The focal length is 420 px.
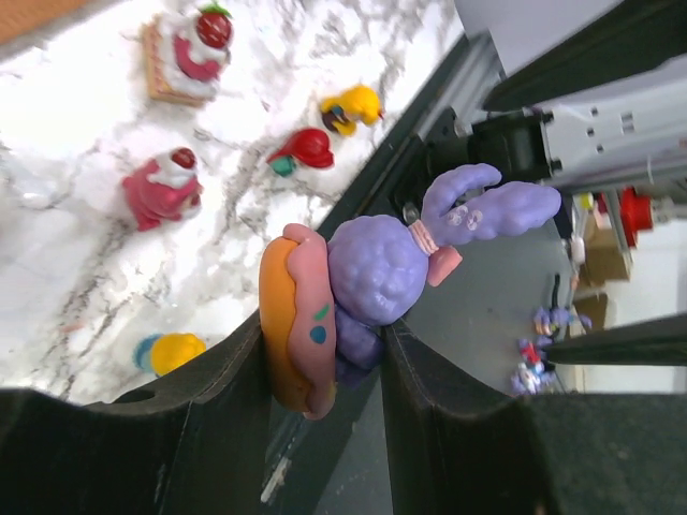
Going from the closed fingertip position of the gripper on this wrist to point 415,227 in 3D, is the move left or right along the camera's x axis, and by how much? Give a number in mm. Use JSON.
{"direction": "right", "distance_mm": 27}

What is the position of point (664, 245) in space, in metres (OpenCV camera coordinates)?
(1.883, -0.103, 2.456)

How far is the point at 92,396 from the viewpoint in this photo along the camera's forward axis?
0.25 m

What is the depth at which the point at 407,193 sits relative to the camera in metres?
0.48

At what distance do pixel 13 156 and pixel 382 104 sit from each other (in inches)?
13.81

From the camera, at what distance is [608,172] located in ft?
2.16

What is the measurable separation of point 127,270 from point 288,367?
198 mm

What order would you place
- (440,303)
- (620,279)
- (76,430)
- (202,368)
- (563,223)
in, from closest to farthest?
(76,430) → (202,368) → (440,303) → (563,223) → (620,279)

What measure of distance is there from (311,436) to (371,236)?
0.30 m

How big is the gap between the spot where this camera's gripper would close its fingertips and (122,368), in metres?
0.18

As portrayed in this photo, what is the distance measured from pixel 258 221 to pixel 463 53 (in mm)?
466

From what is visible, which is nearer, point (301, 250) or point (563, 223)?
point (301, 250)

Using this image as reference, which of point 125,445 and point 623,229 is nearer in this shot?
point 125,445

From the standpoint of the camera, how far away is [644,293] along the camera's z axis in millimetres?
2367

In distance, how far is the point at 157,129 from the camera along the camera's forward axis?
11.15 inches

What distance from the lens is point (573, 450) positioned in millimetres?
31

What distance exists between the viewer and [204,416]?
70 mm

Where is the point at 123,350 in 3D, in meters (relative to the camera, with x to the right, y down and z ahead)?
(-0.140, 0.055, 0.262)

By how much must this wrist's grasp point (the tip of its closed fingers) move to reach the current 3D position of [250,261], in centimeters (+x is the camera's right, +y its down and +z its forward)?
(-7.0, -2.0, 18.5)

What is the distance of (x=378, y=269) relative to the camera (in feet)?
0.37

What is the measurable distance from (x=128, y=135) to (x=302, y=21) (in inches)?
8.20

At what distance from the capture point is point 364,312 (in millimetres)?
116

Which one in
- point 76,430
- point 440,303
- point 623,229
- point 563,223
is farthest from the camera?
point 623,229

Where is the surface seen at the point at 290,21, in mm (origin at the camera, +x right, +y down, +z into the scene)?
(-50, -216, 375)

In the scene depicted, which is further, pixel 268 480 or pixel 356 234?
pixel 268 480

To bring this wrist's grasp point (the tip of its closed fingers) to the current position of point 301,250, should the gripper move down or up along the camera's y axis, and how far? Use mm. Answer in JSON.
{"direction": "up", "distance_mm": 22}

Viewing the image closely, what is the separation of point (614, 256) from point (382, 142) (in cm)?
227.8
